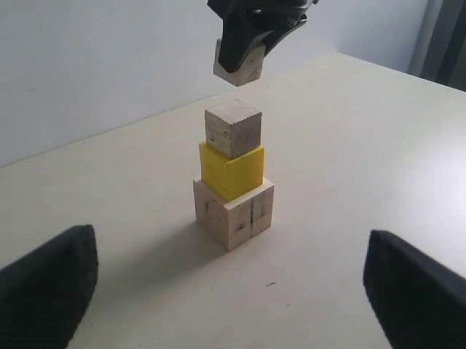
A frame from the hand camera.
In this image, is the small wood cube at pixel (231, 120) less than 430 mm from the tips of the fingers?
yes
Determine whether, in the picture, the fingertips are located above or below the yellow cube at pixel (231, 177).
below
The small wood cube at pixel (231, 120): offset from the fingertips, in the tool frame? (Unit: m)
0.001 m to the left, 0.030 m down, 0.295 m forward
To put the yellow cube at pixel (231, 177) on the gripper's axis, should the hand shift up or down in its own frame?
down
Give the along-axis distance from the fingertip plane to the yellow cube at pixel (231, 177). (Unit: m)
about 0.297 m
